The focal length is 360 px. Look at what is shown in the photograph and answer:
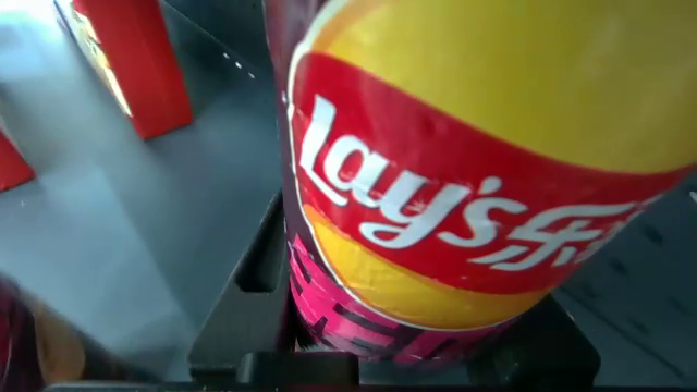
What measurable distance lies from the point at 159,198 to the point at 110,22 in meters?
0.15

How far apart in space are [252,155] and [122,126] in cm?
15.9

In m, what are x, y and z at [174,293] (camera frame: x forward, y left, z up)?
(0.273, 0.132, -0.077)

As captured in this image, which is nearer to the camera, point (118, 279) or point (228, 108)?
point (118, 279)

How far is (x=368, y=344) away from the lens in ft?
0.24

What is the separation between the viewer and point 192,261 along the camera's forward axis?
11.53 inches

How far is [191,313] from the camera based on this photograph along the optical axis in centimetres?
26.1

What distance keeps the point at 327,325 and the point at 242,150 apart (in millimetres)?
326

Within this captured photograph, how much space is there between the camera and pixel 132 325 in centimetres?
25.4

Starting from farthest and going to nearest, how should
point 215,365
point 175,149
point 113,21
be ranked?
point 175,149, point 113,21, point 215,365

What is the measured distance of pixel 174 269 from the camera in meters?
0.29

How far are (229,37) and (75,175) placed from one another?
8.78 inches

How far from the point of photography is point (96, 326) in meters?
0.25

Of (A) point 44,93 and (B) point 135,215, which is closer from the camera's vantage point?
(B) point 135,215

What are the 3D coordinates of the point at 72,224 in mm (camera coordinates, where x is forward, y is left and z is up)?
(315, 245, -28)

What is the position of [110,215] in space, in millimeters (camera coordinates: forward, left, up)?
(325, 217, -19)

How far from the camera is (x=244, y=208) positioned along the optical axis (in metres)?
0.33

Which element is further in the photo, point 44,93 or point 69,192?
point 44,93

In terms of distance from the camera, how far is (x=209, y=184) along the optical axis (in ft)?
1.15

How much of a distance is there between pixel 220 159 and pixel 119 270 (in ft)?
0.45

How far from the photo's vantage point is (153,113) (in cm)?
34.0

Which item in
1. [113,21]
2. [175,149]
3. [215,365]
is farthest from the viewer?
[175,149]

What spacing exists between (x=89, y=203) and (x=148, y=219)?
6.4 cm
